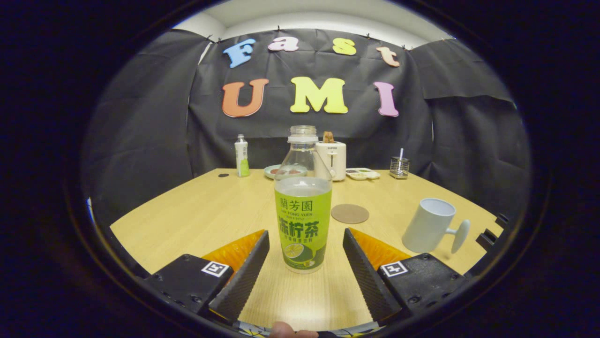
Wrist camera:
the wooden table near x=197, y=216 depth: 28.7 centimetres
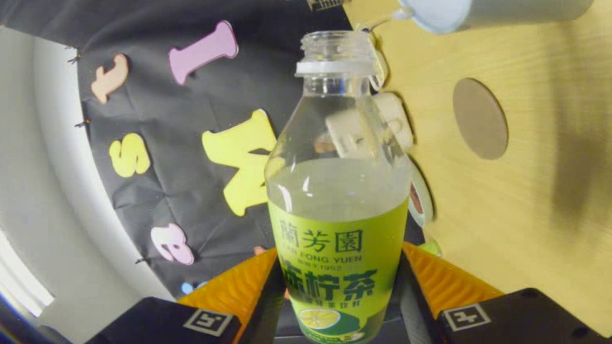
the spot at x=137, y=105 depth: 83.8 centimetres
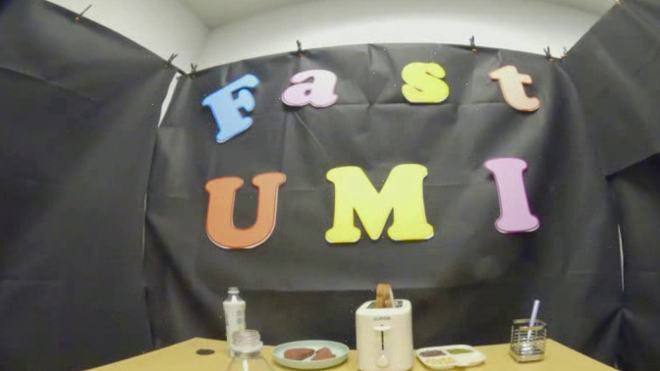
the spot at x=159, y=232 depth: 105.6 centimetres
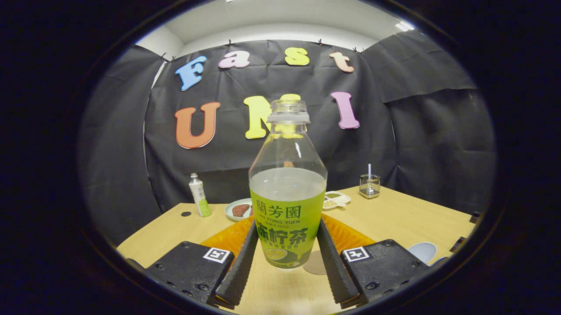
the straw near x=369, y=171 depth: 58.0 centimetres
